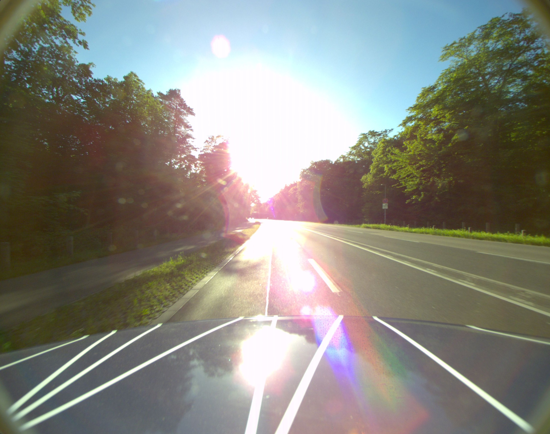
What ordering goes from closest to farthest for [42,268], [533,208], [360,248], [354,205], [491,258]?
1. [42,268]
2. [491,258]
3. [360,248]
4. [533,208]
5. [354,205]

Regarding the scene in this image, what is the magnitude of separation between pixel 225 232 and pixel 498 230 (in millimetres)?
22899

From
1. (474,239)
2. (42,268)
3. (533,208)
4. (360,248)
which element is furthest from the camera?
(533,208)

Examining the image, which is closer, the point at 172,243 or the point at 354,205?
the point at 172,243

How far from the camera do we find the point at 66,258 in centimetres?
669

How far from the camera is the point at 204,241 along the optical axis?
13809 mm

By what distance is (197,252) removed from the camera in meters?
9.43

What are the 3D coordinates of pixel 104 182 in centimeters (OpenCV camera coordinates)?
(-993, -214, 1118)

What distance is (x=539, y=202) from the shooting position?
11628 mm

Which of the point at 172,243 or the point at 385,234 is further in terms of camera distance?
the point at 385,234

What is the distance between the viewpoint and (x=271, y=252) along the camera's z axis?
929 cm

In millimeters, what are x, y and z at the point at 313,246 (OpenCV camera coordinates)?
(2106, 1525, 10897)

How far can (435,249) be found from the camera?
8873 mm

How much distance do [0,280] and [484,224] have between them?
25.3 metres

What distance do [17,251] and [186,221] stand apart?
13499 mm

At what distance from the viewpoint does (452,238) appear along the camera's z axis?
11.8 m

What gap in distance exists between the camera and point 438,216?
59.6ft

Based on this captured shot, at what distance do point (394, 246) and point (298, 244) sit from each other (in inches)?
194

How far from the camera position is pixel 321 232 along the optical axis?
62.3 ft

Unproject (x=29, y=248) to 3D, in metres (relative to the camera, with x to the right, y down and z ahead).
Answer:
(-8.55, 1.00, 6.70)

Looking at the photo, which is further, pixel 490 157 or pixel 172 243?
pixel 490 157

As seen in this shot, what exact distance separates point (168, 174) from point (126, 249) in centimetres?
783

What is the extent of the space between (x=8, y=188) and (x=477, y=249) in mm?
18729
